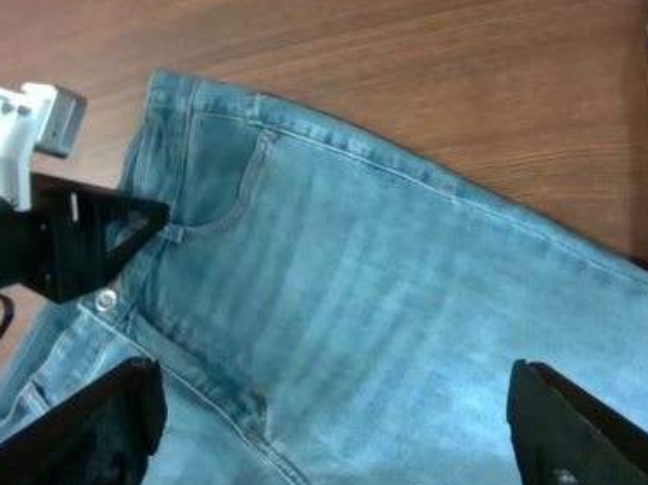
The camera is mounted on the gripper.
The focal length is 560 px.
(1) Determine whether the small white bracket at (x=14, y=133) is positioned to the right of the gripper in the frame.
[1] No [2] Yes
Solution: 1
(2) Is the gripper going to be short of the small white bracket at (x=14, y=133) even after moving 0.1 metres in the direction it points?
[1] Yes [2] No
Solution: 1
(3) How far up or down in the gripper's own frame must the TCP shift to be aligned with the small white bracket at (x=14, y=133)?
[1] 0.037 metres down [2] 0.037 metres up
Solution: 1
